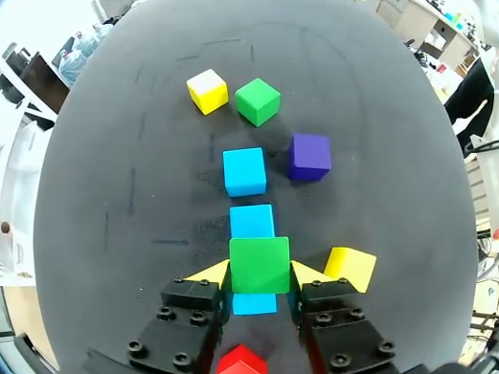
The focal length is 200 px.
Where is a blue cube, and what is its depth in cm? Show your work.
Location: (243, 164)
Endpoints: (224, 174), (265, 170)
Span in the image = sqrt((265 - 224)^2 + (174 - 170)^2) = 41 px
True span ≈ 3.1 cm
Depth = focal length * true span / span in the image = 200 * 3.1 / 41 = 15.1 cm
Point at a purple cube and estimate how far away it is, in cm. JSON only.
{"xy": [309, 151], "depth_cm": 15.5}
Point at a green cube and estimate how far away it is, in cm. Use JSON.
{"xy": [258, 259], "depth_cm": 10.1}
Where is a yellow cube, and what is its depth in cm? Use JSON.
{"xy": [207, 87], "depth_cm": 17.0}
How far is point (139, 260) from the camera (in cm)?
15.4
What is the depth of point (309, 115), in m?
0.201
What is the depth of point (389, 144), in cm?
19.6
